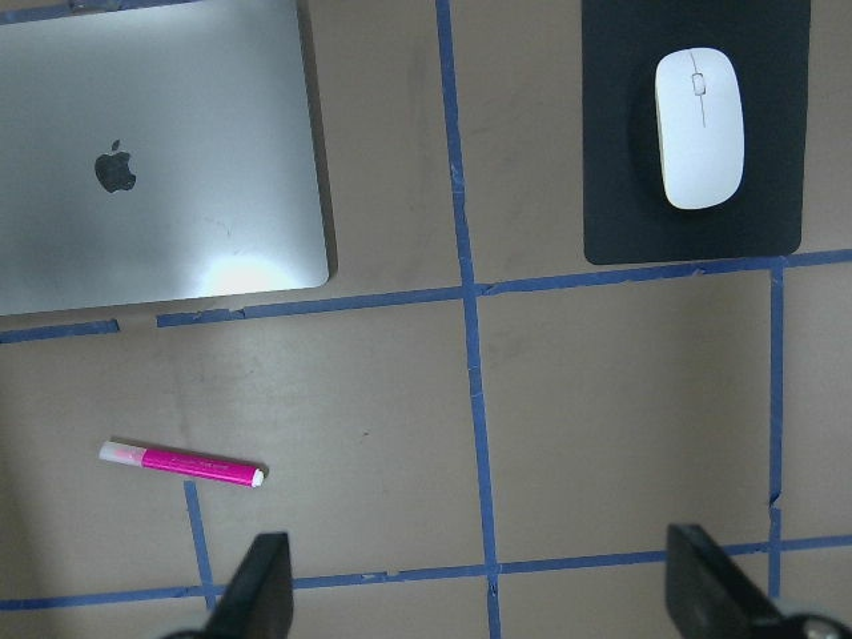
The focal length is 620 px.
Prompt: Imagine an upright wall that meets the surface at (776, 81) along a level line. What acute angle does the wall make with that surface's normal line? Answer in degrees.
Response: 1

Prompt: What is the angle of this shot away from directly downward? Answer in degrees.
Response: 11

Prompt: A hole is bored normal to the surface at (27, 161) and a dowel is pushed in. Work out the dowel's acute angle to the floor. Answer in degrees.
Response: 89

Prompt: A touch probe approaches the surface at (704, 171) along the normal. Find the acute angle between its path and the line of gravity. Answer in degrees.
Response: 8

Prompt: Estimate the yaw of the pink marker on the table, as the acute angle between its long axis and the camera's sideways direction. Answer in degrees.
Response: 10

